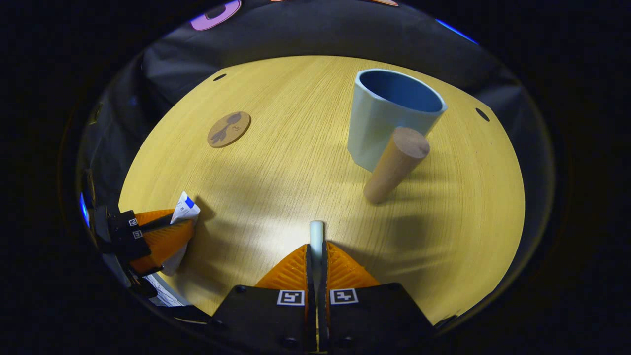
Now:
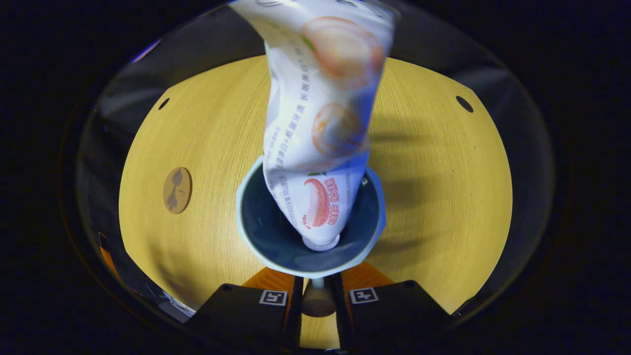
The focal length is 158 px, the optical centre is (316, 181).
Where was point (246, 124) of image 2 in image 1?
[315, 91]
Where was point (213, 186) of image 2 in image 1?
[276, 124]
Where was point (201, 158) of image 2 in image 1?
[267, 107]
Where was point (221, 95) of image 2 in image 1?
[288, 73]
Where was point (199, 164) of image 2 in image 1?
[263, 111]
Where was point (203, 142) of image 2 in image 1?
[271, 97]
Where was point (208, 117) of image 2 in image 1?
[276, 84]
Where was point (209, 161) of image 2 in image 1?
[276, 109]
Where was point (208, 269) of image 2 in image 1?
[230, 207]
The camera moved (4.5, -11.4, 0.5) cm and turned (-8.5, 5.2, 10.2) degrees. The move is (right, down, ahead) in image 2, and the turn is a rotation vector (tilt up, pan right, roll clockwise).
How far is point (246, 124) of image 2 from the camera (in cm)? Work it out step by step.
In image 1: (315, 91)
Lens distortion: too large to triangulate
Depth by eye ≈ 19.9 cm
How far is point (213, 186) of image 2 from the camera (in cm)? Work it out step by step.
In image 1: (276, 124)
Lens distortion: too large to triangulate
Depth by eye ≈ 17.9 cm
